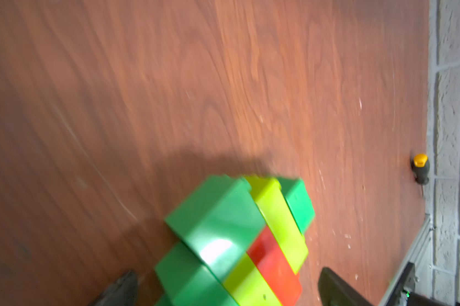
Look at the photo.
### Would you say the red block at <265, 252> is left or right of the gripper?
right

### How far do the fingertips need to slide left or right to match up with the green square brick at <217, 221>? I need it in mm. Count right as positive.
-6

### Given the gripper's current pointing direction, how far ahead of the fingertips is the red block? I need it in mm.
9

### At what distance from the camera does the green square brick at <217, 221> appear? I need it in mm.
87

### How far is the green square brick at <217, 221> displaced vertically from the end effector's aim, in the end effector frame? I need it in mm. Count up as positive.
29

